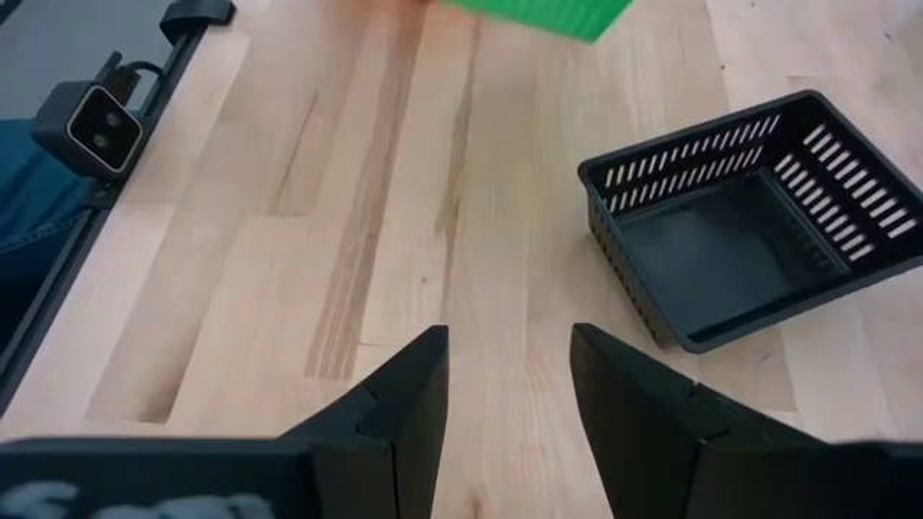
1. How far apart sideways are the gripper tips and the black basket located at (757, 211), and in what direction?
17.0 cm right.
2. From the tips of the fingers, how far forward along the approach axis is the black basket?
18.3 cm.
